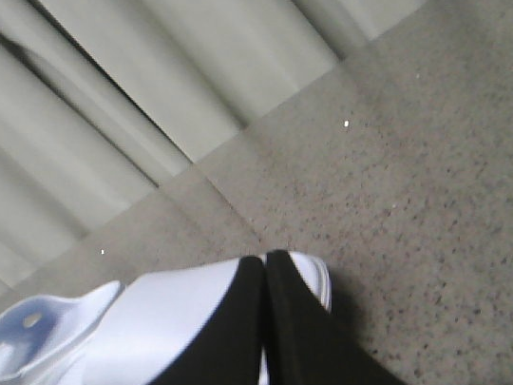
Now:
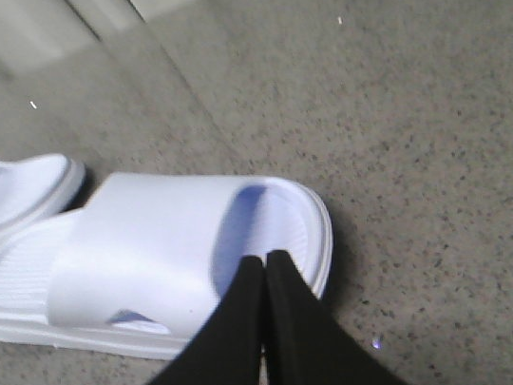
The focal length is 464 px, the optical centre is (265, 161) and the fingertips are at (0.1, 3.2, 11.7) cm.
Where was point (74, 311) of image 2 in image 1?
out of view
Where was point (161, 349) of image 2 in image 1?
out of view
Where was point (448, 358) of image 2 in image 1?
out of view
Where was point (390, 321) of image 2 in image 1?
[397, 364]
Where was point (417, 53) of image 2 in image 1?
[410, 132]
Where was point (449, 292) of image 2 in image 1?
[450, 324]
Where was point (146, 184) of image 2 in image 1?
[172, 277]
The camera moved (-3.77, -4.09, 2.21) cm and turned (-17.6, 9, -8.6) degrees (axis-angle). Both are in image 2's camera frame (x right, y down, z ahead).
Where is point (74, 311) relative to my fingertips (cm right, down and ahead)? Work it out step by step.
Same point in image 1: out of view, so can't triangulate
Depth ≈ 22.2 cm
Right of the camera = (x - centre x) * depth / focal length = (74 - 265) * 22.2 / 464 = -9.1 cm
Down from the camera = (y - centre y) * depth / focal length = (311 - 161) * 22.2 / 464 = 7.2 cm
Offset = (right, down, depth) - fingertips = (-9.1, 7.2, 22.2) - (0.1, 3.2, 11.7) = (-9.2, 4.0, 10.5) cm
Between the fingers? no
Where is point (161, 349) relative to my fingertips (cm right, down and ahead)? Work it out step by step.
Same point in image 1: out of view, so can't triangulate
Depth ≈ 22.2 cm
Right of the camera = (x - centre x) * depth / focal length = (161 - 265) * 22.2 / 464 = -5.0 cm
Down from the camera = (y - centre y) * depth / focal length = (349 - 161) * 22.2 / 464 = 9.0 cm
Offset = (right, down, depth) - fingertips = (-5.0, 9.0, 22.2) - (0.1, 3.2, 11.7) = (-5.1, 5.8, 10.5) cm
Between the fingers? no
